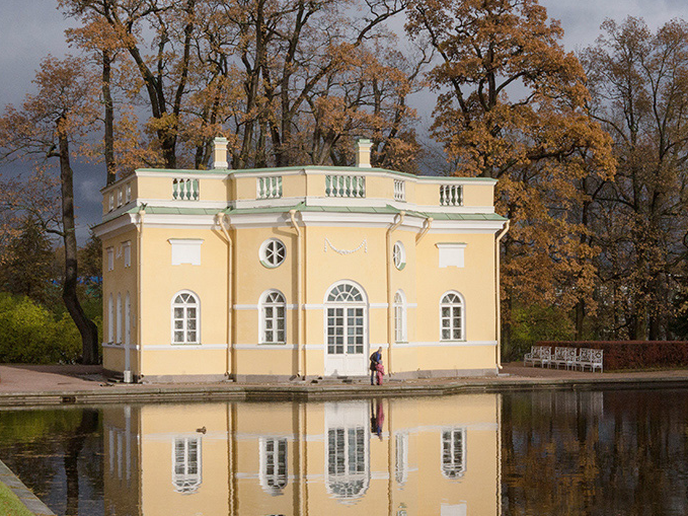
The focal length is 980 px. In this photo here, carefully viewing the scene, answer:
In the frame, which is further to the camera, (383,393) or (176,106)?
(176,106)

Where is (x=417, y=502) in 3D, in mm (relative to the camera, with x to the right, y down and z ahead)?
(873, 2885, 11411)

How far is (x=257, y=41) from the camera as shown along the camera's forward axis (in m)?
37.1

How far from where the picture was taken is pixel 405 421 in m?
20.0

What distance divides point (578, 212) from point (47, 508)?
37730 millimetres

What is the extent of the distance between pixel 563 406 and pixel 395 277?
23.1ft

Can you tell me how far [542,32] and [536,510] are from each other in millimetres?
26873

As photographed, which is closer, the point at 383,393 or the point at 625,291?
the point at 383,393

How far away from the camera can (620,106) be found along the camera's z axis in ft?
136

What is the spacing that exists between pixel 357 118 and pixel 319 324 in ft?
39.8

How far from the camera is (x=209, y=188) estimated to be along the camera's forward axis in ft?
97.2

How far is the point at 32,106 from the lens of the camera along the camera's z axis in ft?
123

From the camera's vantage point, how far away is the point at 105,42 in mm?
34195

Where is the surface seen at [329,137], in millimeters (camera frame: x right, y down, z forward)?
(-537, -4677, 38494)

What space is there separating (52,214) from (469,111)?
16.4 meters

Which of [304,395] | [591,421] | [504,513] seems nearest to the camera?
[504,513]

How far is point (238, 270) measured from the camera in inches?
1134

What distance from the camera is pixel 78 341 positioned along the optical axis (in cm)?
4052

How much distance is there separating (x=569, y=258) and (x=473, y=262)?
260 inches

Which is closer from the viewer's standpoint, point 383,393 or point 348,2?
point 383,393

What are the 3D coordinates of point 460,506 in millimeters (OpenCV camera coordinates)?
(1355, 2887, 11211)

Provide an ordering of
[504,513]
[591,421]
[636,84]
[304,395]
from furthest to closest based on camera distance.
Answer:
[636,84] → [304,395] → [591,421] → [504,513]

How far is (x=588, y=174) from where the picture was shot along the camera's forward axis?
1470 inches
